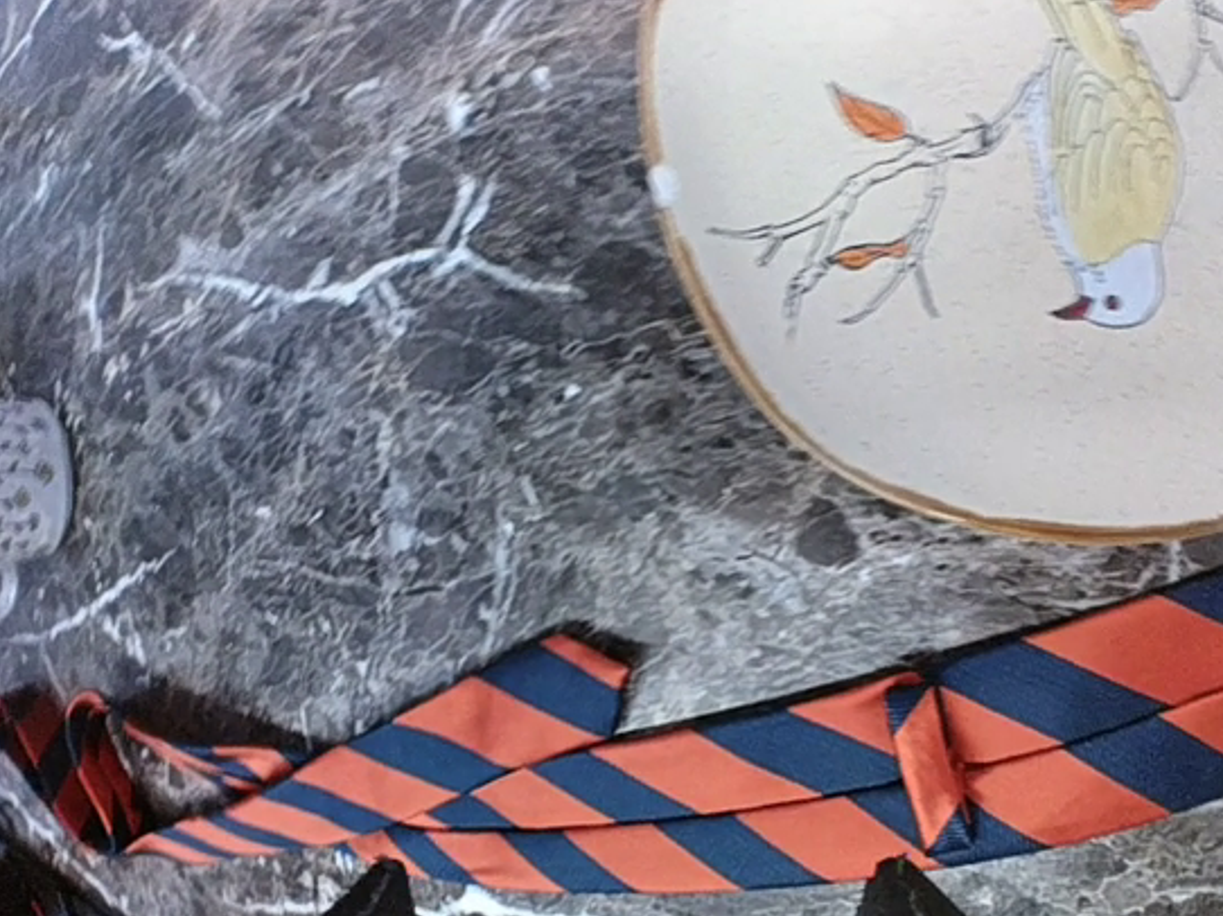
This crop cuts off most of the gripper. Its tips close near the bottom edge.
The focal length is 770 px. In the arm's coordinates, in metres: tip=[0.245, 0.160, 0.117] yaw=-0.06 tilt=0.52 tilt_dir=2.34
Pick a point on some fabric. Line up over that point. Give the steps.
Fabric: pixel (1118, 718)
Going straight down, the gripper lands at: (806, 671)
Gap right in the image ≈ 0.080 m
Gap up in the image ≈ -0.005 m
Image right, in the arm's axes = (cos(yaw), sin(yaw)) = (cos(-0.06), sin(-0.06)) = (0.998, -0.060)
Image up, in the arm's axes = (-sin(yaw), cos(yaw)) = (0.060, 0.998)
Move = gap right × image right + gap up × image up = 0.080 × (0.998, -0.060) + (-0.005) × (0.060, 0.998) = (0.080, -0.010) m
Goal = tip + move = (0.245, 0.160) + (0.080, -0.010) = (0.325, 0.150) m
Distance to move = √(0.080² + (-0.010)²) = 0.081 m
Lined up before the move (within 0.02 m)? 0.081 ≥ 0.02, so no
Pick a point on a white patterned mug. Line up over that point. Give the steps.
White patterned mug: pixel (5, 459)
Going straight down, the gripper lands at: (806, 671)
Gap right in the image ≈ -0.365 m
Gap up in the image ≈ 0.058 m
Image right, in the arm's axes = (cos(yaw), sin(yaw)) = (cos(-0.06), sin(-0.06)) = (0.998, -0.060)
Image up, in the arm's axes = (-sin(yaw), cos(yaw)) = (0.060, 0.998)
Move = gap right × image right + gap up × image up = -0.365 × (0.998, -0.060) + 0.058 × (0.060, 0.998) = (-0.361, 0.080) m
Goal = tip + move = (0.245, 0.160) + (-0.361, 0.080) = (-0.116, 0.240) m
Distance to move = √((-0.361)² + 0.080²) = 0.370 m
Lined up before the move (within 0.02 m)? 0.370 ≥ 0.02, so no
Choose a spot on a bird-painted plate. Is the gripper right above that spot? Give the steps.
Bird-painted plate: pixel (1027, 238)
Going straight down, the gripper lands at: (806, 671)
Gap right in the image ≈ 0.053 m
Gap up in the image ≈ 0.105 m
Image right, in the arm's axes = (cos(yaw), sin(yaw)) = (cos(-0.06), sin(-0.06)) = (0.998, -0.060)
Image up, in the arm's axes = (-sin(yaw), cos(yaw)) = (0.060, 0.998)
Move = gap right × image right + gap up × image up = 0.053 × (0.998, -0.060) + 0.105 × (0.060, 0.998) = (0.059, 0.102) m
Goal = tip + move = (0.245, 0.160) + (0.059, 0.102) = (0.304, 0.262) m
Distance to move = √(0.059² + 0.102²) = 0.118 m
Lined up (within 0.02 m)? 0.118 ≥ 0.02, so no
